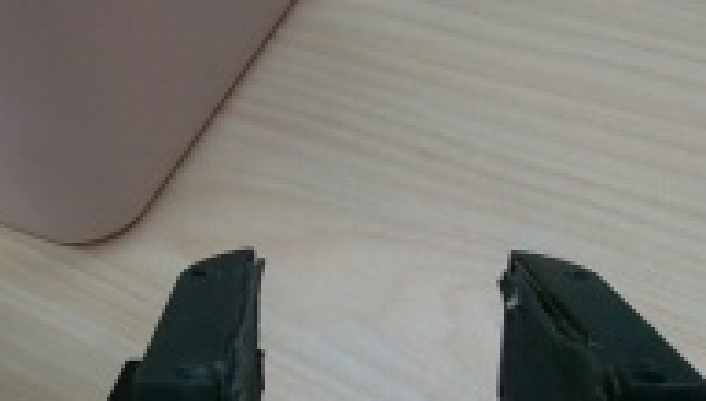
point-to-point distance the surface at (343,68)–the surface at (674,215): 110 millimeters
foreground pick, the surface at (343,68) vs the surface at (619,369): The surface at (619,369)
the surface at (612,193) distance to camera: 227 millimeters
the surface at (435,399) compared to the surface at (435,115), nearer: The surface at (435,399)
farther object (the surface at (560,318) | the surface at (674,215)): The surface at (674,215)
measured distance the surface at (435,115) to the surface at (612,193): 57 millimeters
